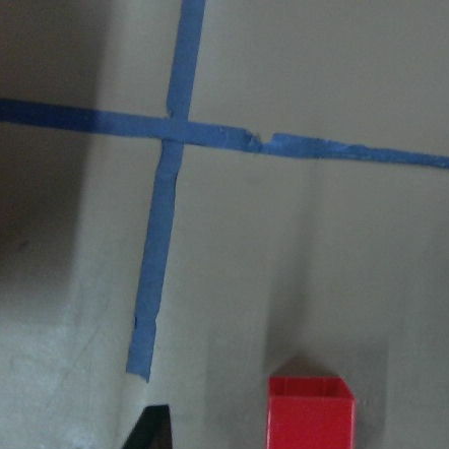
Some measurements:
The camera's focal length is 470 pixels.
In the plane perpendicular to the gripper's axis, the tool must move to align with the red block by 0.0 inches left and 0.3 inches down.
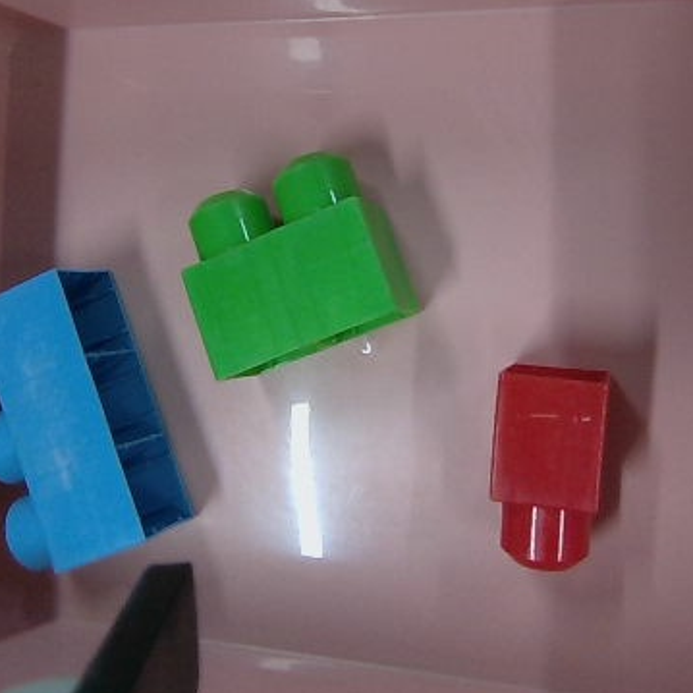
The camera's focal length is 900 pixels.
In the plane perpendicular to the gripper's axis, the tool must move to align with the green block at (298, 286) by 1.7 inches left and 1.4 inches up.
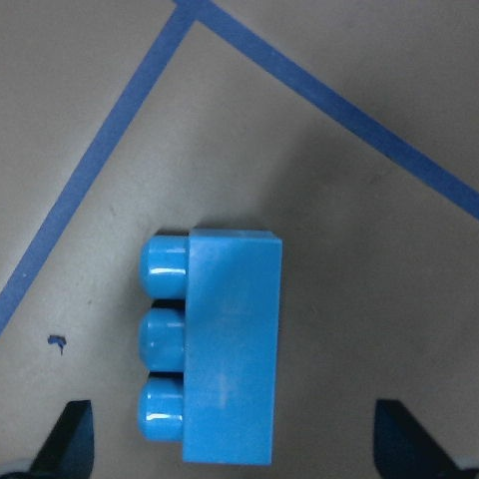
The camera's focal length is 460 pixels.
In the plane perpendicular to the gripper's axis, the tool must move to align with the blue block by 0.2 inches left and 0.5 inches up.
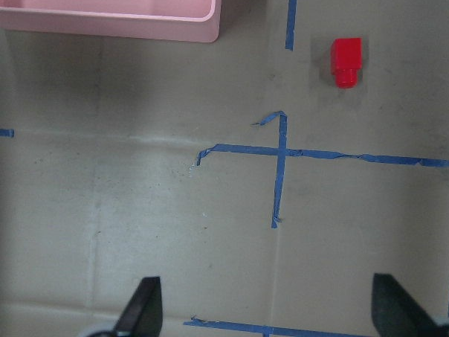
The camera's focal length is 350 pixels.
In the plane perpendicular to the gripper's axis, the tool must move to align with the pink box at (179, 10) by 3.6 inches left and 8.7 inches up.
